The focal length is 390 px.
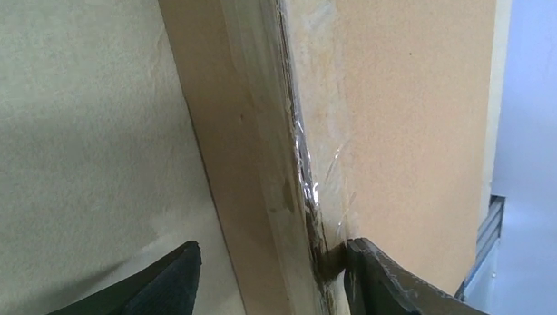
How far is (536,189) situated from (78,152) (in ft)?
2.115

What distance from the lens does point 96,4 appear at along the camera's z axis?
0.422ft

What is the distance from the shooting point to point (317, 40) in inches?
4.70

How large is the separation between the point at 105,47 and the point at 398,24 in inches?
4.32

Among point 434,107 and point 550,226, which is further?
point 550,226

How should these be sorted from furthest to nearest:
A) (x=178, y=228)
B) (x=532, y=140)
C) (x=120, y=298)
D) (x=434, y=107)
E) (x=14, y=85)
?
(x=532, y=140)
(x=434, y=107)
(x=178, y=228)
(x=14, y=85)
(x=120, y=298)

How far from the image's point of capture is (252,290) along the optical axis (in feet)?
0.589

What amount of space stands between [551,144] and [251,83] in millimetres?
583

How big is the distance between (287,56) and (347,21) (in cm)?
3.4

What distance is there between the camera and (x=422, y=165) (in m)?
0.196

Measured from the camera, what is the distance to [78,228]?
133mm

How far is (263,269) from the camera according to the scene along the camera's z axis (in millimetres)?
162

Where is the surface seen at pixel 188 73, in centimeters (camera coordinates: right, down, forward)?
(-3.3, -3.1, 14.8)

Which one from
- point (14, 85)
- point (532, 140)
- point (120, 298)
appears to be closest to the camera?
point (120, 298)

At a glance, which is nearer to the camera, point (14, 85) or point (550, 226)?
point (14, 85)

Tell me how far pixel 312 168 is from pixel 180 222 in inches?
2.74

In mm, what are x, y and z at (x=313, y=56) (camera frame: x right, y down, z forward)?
(11, -30, 119)

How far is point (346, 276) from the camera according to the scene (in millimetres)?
141

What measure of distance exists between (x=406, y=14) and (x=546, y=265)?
2.050 feet

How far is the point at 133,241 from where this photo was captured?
149 mm

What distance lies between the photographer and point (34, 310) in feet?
0.415

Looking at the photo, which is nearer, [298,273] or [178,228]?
[298,273]

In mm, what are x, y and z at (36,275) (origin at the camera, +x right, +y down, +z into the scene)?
(-78, 38, 126)
